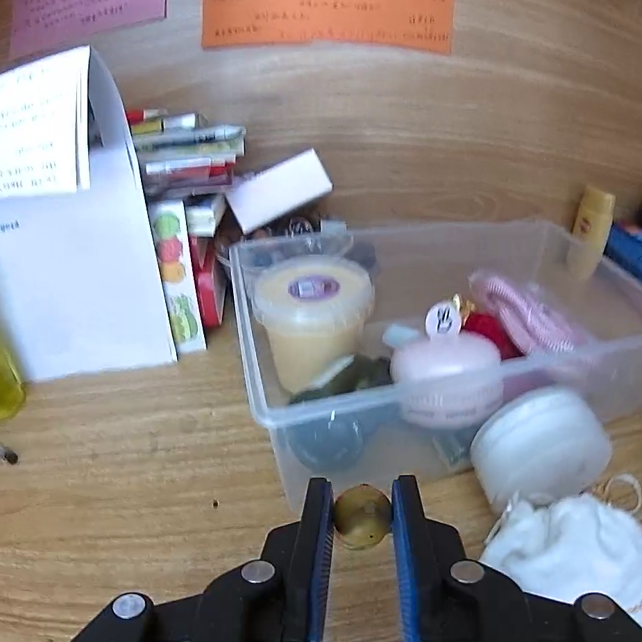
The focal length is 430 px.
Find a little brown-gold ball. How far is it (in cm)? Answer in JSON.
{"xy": [361, 516], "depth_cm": 11.2}
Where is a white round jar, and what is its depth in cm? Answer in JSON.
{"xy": [539, 444], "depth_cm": 16.6}
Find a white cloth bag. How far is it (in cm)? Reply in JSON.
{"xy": [581, 559], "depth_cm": 12.6}
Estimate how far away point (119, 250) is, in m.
0.220
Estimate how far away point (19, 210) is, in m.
0.182
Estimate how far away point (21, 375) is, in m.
0.247
